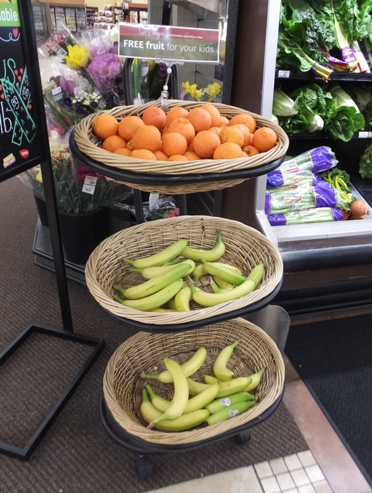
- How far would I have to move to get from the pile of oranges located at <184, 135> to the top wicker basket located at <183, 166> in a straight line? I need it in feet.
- They're about 0.5 ft apart.
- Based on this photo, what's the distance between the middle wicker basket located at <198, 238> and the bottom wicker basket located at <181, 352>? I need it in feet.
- Around 1.2 ft.
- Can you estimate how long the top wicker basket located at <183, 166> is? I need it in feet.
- Looks like 1.5 ft.
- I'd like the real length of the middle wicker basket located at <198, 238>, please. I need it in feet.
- It comes to about 1.9 ft.
